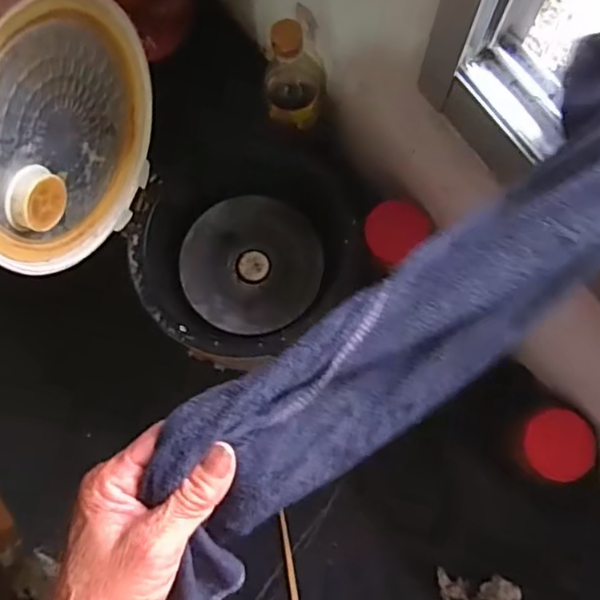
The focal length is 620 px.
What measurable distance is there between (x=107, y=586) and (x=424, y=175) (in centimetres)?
47.3

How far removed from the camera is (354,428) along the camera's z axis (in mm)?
348

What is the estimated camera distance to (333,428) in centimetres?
34.7

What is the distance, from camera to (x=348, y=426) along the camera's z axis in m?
0.35

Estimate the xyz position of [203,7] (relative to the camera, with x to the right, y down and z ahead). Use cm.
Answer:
(-13.7, -41.7, 87.5)

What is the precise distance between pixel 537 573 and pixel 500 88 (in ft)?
2.06

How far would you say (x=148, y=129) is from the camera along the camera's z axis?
60.5 centimetres

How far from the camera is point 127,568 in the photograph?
0.926 ft

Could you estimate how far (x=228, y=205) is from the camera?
0.72 m

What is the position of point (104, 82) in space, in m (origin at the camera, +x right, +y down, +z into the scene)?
(-0.169, -0.189, 0.535)

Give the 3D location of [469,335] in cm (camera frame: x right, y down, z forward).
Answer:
(9.6, 1.9, 35.0)

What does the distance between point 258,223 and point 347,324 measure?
39.9 cm

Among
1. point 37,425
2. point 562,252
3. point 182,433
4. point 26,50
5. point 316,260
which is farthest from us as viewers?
point 37,425

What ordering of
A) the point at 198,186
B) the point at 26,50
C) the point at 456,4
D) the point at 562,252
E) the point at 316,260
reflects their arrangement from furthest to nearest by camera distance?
the point at 198,186 → the point at 316,260 → the point at 26,50 → the point at 456,4 → the point at 562,252

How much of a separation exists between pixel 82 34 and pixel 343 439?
37.6 centimetres

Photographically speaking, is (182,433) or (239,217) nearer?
(182,433)

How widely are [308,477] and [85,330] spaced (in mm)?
640

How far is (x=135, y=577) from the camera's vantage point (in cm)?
28.1

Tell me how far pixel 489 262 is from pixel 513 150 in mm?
153

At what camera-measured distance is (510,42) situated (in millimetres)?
504

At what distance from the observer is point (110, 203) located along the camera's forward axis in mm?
597

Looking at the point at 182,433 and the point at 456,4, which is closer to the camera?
the point at 182,433

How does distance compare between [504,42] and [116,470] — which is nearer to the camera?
[116,470]
